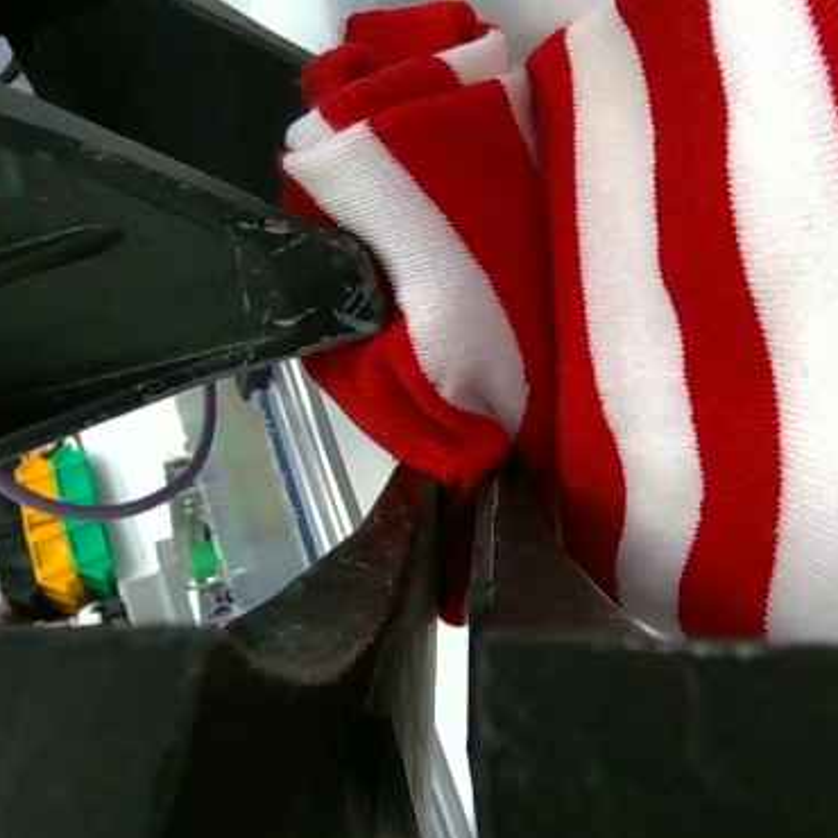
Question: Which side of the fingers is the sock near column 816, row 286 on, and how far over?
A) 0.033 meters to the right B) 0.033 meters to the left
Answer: A)

